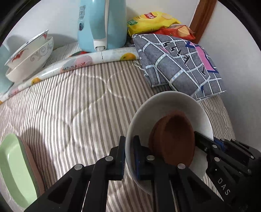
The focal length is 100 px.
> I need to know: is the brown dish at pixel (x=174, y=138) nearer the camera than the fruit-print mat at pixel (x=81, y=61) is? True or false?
True
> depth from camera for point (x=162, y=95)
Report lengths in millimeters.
109 millimeters
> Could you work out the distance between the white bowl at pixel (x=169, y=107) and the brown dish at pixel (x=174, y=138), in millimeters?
42 millimeters
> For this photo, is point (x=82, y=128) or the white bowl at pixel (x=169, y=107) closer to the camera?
The white bowl at pixel (x=169, y=107)
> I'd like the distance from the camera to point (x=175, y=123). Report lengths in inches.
4.5 inches
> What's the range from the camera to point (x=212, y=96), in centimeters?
22.3 centimeters
